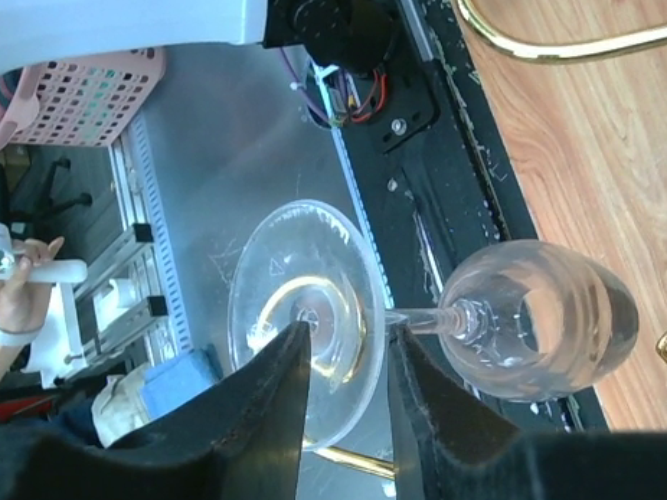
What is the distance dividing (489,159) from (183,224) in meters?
0.454

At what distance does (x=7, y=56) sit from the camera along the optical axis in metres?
0.344

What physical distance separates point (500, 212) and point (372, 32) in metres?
0.181

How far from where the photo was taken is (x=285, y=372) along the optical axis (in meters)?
0.108

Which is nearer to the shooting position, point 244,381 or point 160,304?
point 244,381

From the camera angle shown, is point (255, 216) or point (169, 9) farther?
point (255, 216)

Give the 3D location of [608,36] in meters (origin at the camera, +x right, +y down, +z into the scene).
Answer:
(0.186, -0.144, 0.367)

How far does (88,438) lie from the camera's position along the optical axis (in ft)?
3.320

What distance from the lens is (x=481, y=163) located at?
44.7 centimetres

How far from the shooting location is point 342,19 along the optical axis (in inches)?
16.79

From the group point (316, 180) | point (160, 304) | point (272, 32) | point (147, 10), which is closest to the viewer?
point (147, 10)

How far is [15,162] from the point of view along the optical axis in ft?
11.944

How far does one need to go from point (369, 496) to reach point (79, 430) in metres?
0.717

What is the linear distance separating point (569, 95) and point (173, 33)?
276mm

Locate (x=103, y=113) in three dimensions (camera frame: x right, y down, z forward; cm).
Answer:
(-32.3, -19.2, 81.4)

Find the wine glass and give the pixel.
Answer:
[540,317]

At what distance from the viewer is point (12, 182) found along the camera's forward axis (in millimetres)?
3538

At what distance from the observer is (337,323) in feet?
0.500
